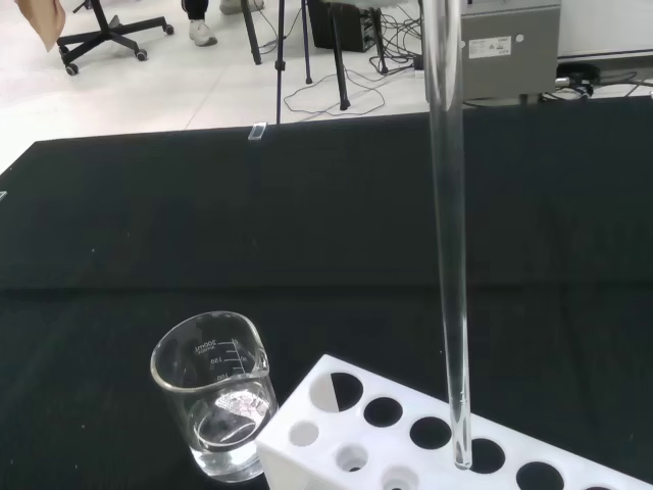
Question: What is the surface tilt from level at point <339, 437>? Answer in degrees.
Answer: 0

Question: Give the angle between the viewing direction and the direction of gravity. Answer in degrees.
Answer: 53

